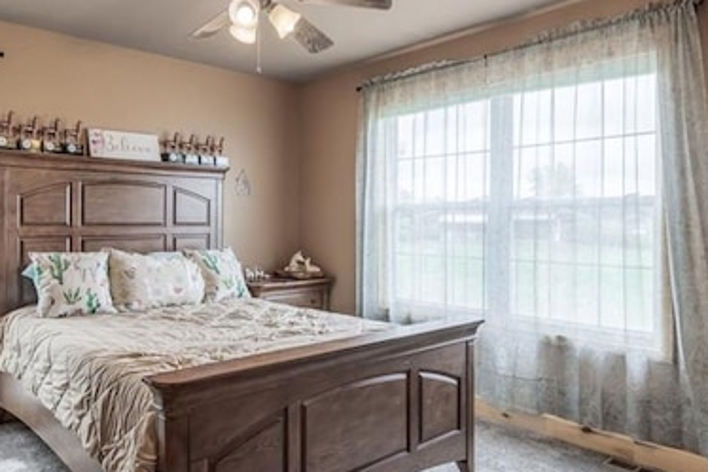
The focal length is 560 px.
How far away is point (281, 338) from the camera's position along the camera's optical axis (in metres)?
2.61

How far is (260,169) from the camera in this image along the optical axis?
4838 millimetres

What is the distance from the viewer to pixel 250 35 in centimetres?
244

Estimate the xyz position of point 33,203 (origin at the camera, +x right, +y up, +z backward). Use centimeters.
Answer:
(-209, 21, -335)

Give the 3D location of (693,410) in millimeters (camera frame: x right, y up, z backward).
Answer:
(1630, -851, -3099)

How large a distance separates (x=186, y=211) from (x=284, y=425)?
8.27 feet

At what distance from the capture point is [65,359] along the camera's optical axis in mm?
2333

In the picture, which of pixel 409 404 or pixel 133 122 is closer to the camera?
pixel 409 404

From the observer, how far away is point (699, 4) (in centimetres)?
306

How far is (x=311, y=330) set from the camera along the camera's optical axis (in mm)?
2764

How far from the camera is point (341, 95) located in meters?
4.76

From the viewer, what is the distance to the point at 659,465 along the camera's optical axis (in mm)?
3234

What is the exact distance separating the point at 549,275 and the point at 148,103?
9.85 feet

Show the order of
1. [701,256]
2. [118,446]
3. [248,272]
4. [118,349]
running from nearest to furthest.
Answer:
1. [118,446]
2. [118,349]
3. [701,256]
4. [248,272]

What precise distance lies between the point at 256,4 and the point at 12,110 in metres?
2.02

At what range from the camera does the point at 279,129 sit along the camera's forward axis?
16.3 feet

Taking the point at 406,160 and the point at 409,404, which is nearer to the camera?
the point at 409,404

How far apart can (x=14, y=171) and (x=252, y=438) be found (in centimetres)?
246

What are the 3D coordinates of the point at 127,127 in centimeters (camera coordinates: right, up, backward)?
(-169, 80, -392)

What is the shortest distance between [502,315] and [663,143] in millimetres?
1322

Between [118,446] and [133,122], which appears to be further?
[133,122]

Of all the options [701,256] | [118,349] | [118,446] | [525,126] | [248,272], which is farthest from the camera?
[248,272]

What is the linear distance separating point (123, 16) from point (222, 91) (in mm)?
1319
